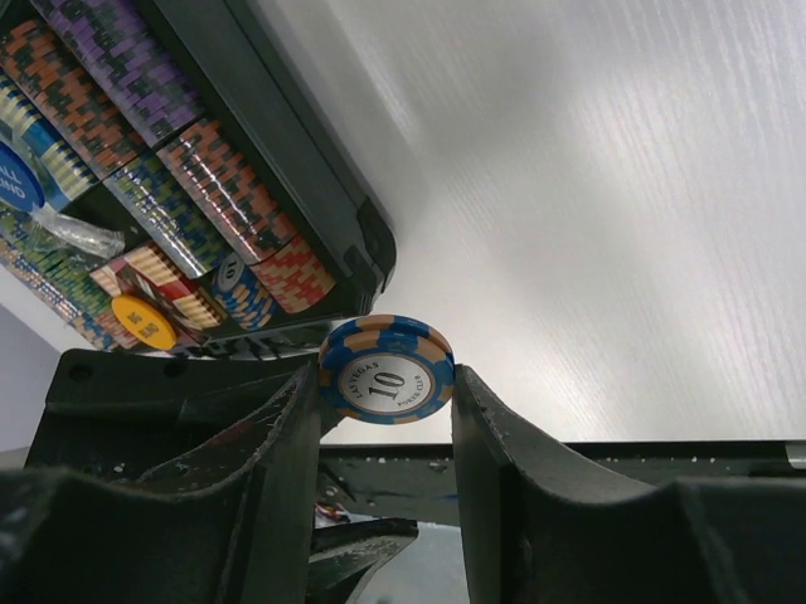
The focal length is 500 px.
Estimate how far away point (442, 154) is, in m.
0.239
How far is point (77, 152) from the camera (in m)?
0.244
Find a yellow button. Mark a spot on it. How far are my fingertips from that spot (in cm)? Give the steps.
Where the fingertips would meet: pixel (390, 373), depth ≈ 14.9 cm
Yellow button: pixel (144, 321), depth ≈ 32.8 cm
Forward = object depth - fingertip depth = 32.8 - 14.9 = 17.9 cm
Right of the fingertips ≈ -17.0 cm
Down from the fingertips ≈ -1.0 cm
Distance = √(forward² + right² + down²) = √(17.9² + (-17.0)² + (-1.0)²) = 24.7 cm
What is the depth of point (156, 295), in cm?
32.6
